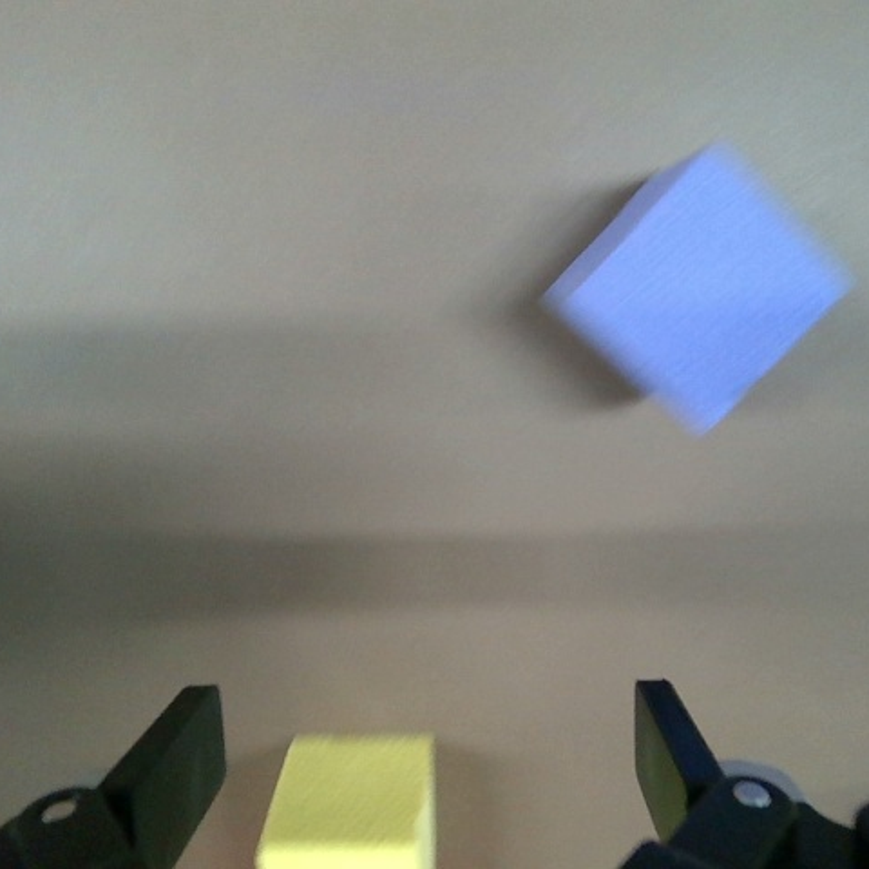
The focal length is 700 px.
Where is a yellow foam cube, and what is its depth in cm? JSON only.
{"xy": [353, 804], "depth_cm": 26.1}
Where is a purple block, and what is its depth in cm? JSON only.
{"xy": [703, 281], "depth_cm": 20.2}
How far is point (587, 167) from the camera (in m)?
0.250
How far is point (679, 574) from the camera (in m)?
0.286
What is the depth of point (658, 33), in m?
0.241
